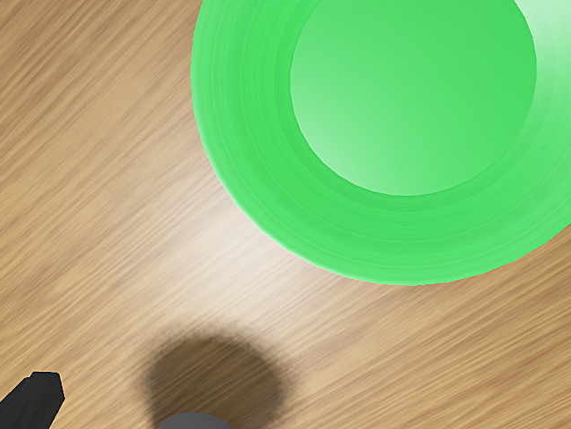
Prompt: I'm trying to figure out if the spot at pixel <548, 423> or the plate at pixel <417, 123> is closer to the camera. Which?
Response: The plate at pixel <417, 123> is closer to the camera.

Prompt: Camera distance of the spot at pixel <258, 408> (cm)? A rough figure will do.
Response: The depth is 39 centimetres.

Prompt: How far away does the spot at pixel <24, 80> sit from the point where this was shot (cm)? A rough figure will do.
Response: That's 30 centimetres.

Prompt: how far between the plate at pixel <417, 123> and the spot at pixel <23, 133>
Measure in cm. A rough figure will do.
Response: Straight line: 19 centimetres.

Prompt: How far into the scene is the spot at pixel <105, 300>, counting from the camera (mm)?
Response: About 360 millimetres.

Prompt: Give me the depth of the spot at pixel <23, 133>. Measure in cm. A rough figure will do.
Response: Maybe 31 centimetres.

